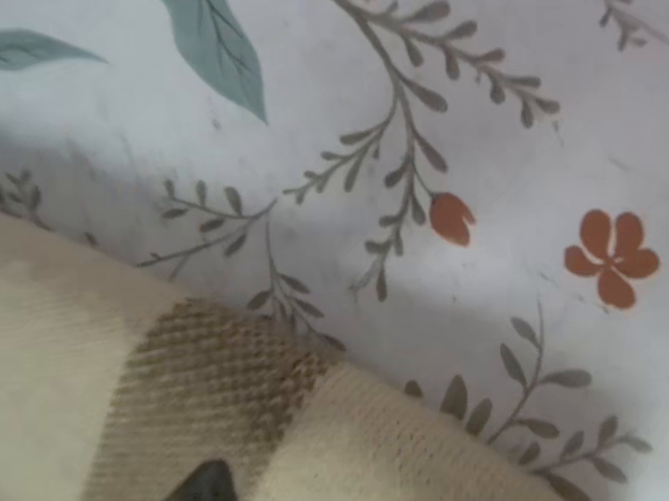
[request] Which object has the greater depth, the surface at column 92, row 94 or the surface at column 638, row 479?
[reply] surface at column 92, row 94
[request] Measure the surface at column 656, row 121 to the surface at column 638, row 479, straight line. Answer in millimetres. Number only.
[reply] 64
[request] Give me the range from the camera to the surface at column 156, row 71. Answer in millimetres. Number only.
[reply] 136
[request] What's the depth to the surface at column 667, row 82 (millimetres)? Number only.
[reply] 94
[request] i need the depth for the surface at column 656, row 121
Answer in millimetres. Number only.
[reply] 96
